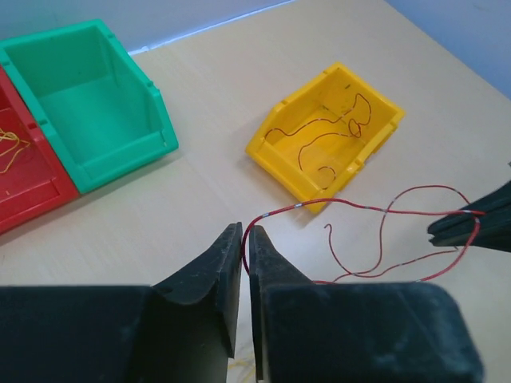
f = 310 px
What is the depth value of the yellow bin?
[1] 866 millimeters
[2] 433 millimeters
[2] 433 millimeters
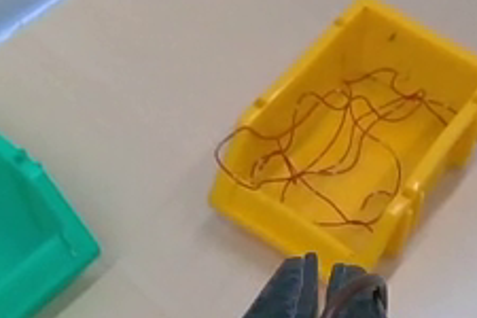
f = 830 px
What is the depth value of the yellow bin?
[1] 598 millimeters
[2] 351 millimeters
[1] 598 millimeters
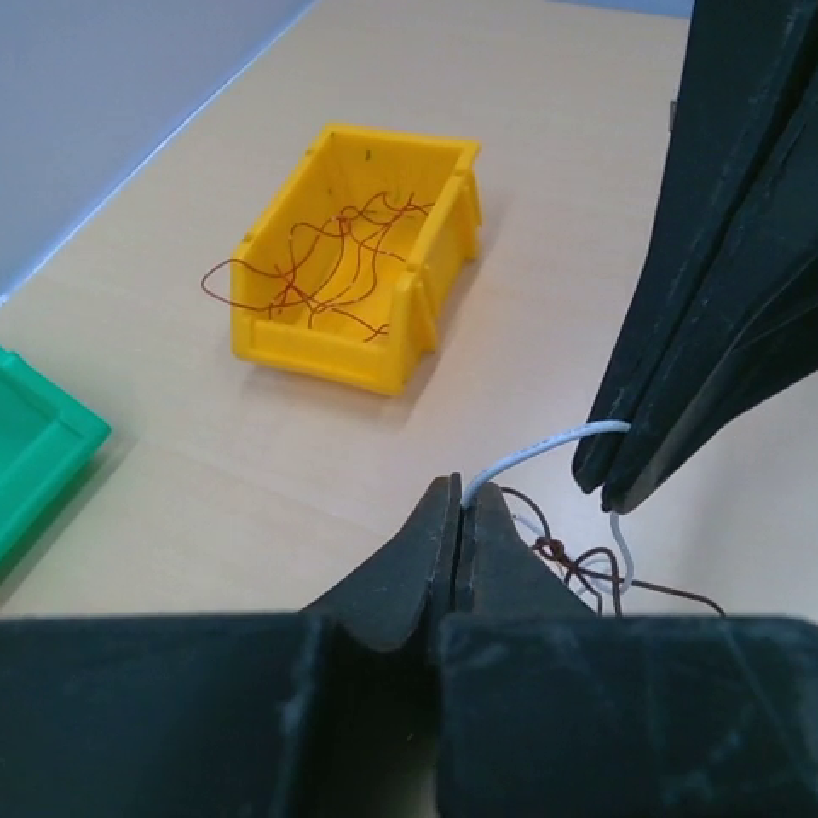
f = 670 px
What is the depth value of the yellow bin?
[1] 1080 millimeters
[2] 499 millimeters
[2] 499 millimeters
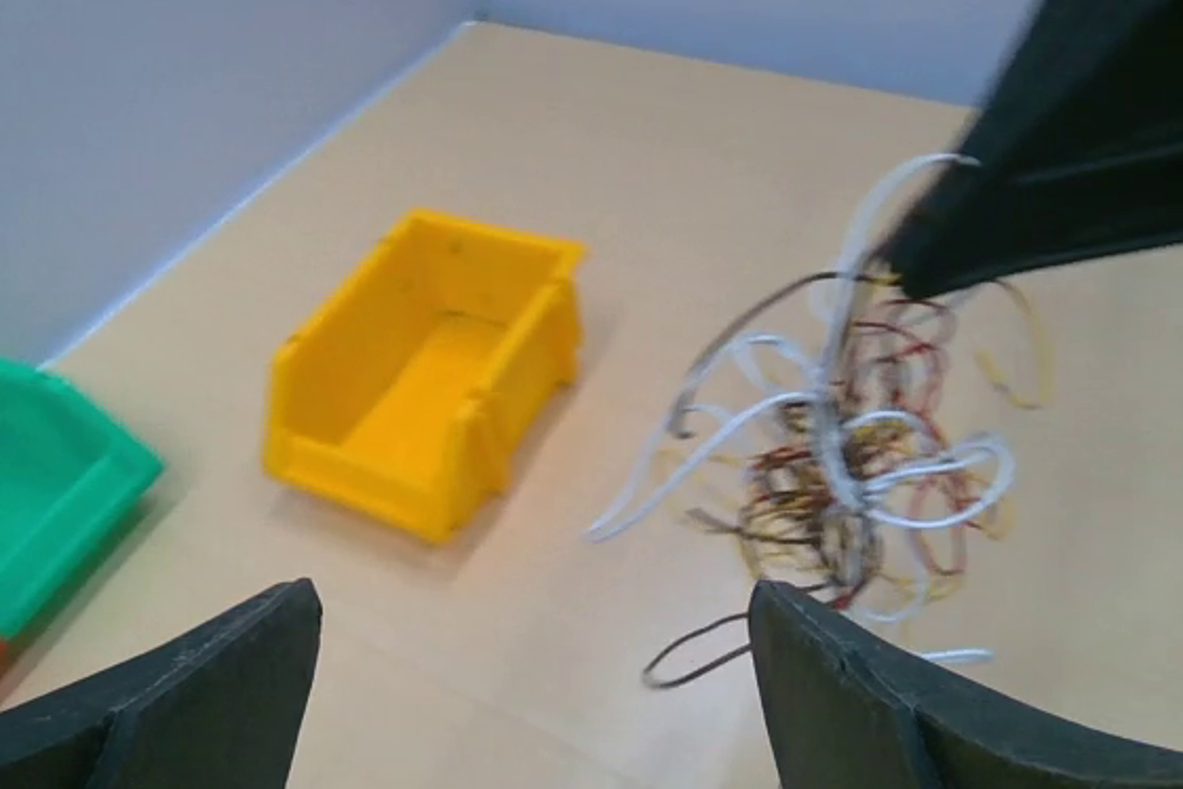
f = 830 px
What is the depth value of the yellow bin?
[1] 822 millimeters
[2] 502 millimeters
[2] 502 millimeters
